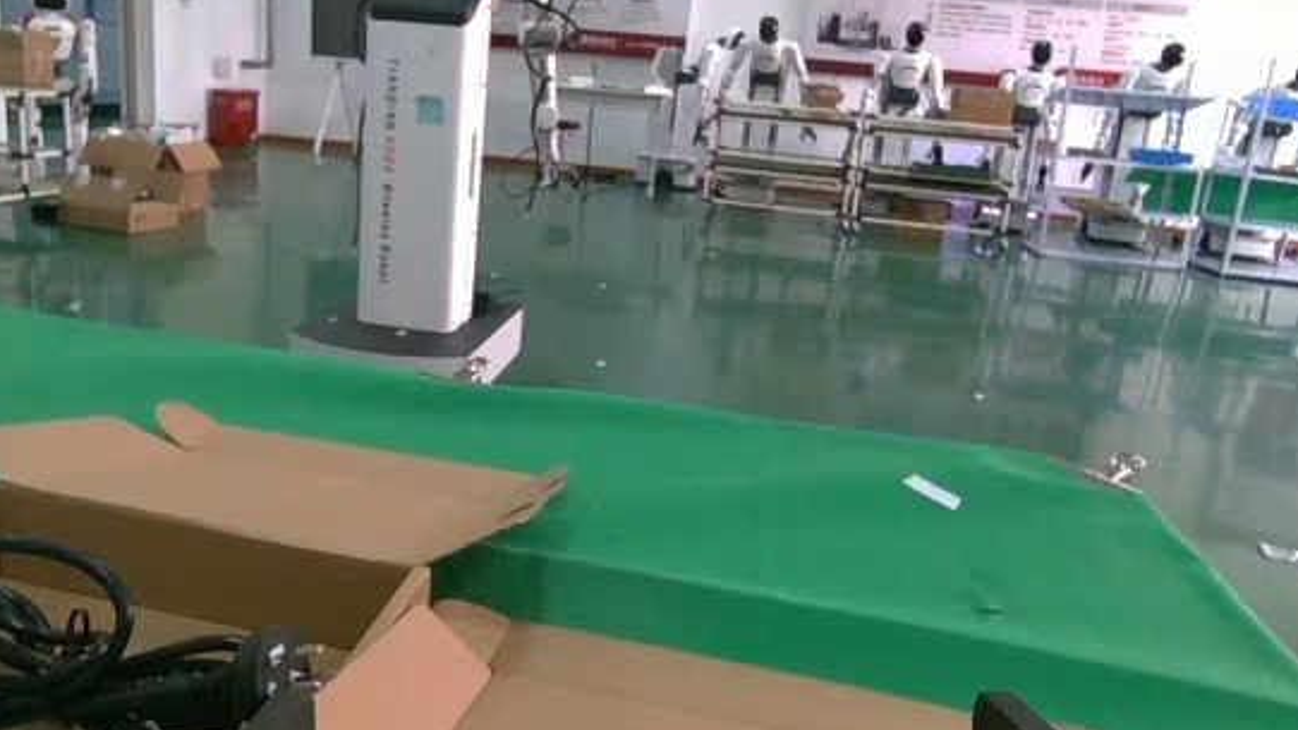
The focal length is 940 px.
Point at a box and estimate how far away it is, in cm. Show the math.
Pixel: (975, 104)
Edges: (952, 103), (1014, 109)
Apparent size = √((1014 - 952)² + (109 - 103)²) = 62 px
Physical size ≈ 35.5 cm
Depth = focal length · physical size / apparent size = 940 · 35.5 / 62 = 538.2 cm
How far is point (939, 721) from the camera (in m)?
0.431
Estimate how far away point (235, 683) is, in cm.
35.9
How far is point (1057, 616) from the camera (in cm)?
51.2
